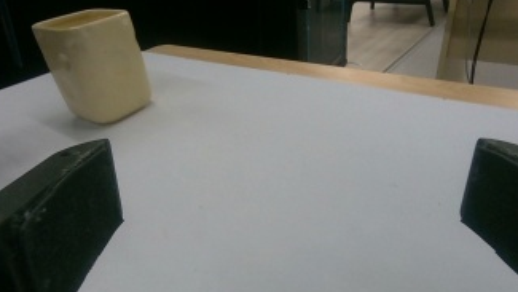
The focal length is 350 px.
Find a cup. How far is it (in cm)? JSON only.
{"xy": [88, 45], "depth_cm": 35.1}
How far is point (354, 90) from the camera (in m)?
0.42
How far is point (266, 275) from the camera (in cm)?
20.9
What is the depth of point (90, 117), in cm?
39.7
